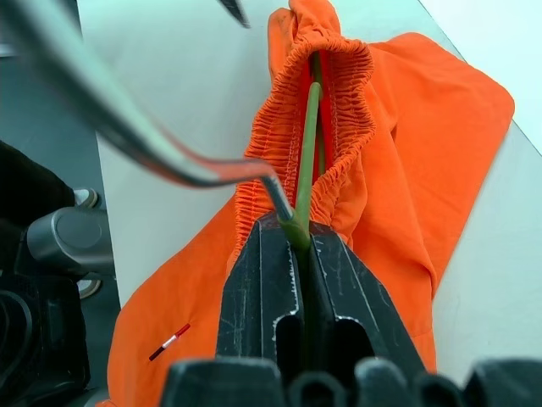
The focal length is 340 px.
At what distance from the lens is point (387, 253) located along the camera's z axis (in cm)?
20.8

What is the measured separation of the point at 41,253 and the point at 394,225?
1.342 ft

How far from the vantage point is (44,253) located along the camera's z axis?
40.3cm

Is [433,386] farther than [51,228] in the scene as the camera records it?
No

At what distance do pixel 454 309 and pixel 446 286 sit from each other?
15 millimetres

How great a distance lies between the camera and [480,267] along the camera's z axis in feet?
0.747

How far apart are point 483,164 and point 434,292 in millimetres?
112

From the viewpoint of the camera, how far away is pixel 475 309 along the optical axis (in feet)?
0.715

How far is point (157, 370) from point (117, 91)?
20.8 cm

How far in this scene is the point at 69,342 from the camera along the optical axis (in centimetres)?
39.4

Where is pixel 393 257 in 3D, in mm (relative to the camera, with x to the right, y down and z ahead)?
(79, 34, 208)

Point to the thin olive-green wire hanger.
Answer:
(306, 144)

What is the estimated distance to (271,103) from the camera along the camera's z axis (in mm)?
130

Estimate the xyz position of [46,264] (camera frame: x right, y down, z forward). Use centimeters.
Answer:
(-27.4, 7.6, 41.0)

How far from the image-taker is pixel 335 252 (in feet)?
0.234

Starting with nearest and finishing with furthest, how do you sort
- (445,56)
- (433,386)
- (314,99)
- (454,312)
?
1. (433,386)
2. (314,99)
3. (454,312)
4. (445,56)

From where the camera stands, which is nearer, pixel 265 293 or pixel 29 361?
pixel 265 293

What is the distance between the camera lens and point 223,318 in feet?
0.197
